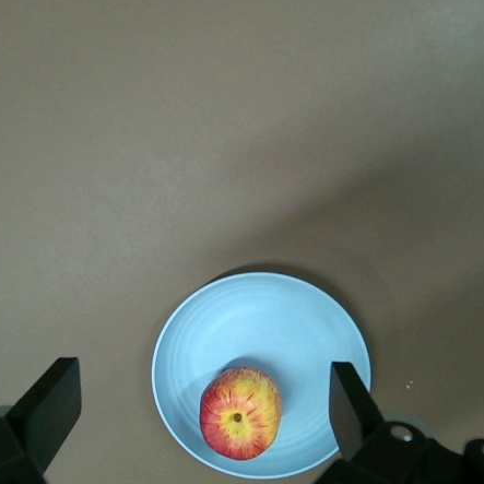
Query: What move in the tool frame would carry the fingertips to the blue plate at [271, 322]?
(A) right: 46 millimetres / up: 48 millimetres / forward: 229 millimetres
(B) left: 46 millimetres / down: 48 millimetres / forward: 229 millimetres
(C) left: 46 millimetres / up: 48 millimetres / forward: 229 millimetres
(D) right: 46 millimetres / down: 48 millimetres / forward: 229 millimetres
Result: D
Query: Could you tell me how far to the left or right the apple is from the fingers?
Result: Right: 17 millimetres
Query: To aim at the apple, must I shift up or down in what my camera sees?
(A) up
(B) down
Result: B
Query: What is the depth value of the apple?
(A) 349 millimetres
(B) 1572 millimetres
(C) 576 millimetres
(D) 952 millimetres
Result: A
